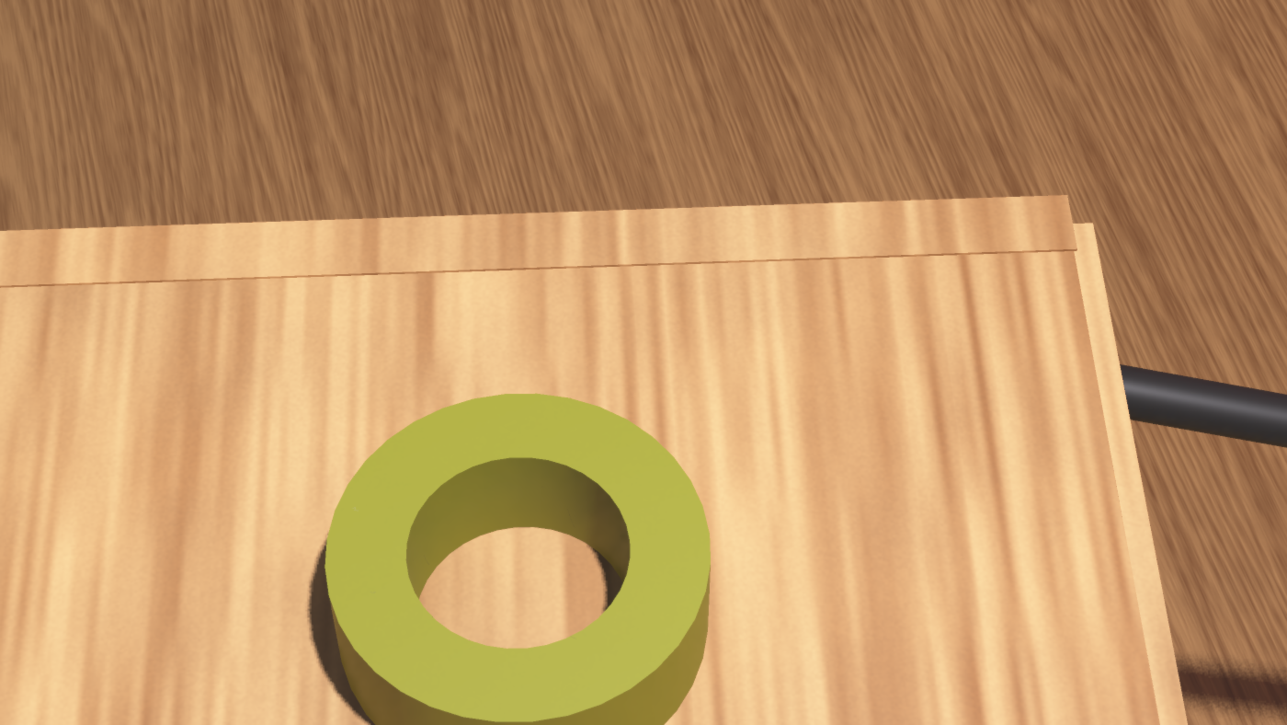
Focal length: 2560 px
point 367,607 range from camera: 360 mm
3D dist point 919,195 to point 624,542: 570 mm
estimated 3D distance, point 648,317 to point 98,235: 92 mm
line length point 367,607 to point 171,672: 36 mm
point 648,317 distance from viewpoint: 414 mm
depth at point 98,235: 423 mm
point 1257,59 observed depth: 967 mm
